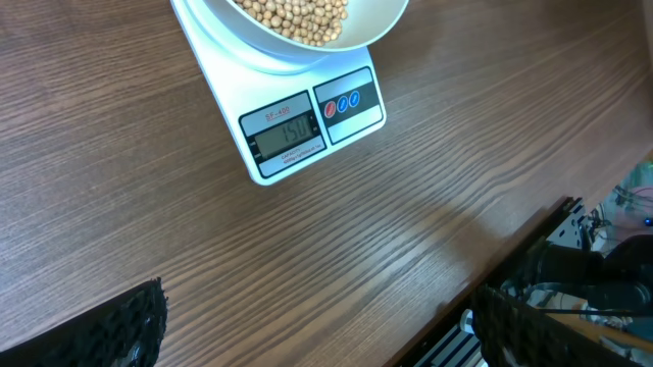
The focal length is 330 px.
**Question:** Depth of the grey display @ 284,132 from the viewer (inches)? Roughly is fine.
**Answer:** ~11 inches.

**Question:** Tell me how far into the scene the spot at 221,242 sits, measured from the camera. Give it in inches. Roughly is fine.
**Answer:** ~11 inches.

**Question:** Depth check: which is nearer the camera, the spot at 114,27 or the spot at 375,158?
**Answer:** The spot at 114,27.

**Question:** Give me the depth of the spot at 466,96. Give it in inches. Roughly is fine.
**Answer:** ~16 inches.

**Question:** Distance from camera to the spot at 299,277: does it exceed 18 inches? Reply YES or NO.
**Answer:** NO.

**Question:** What's the camera depth reading for the spot at 299,206 (inches)? Roughly is fine.
**Answer:** ~12 inches.

**Question:** Please estimate how far the grey display @ 284,132 lies from the spot at 221,242. Give it in inches. Roughly is fine.
**Answer:** ~4 inches.

**Question:** What is the depth value of the spot at 269,239 (inches)? Roughly is fine.
**Answer:** ~12 inches.

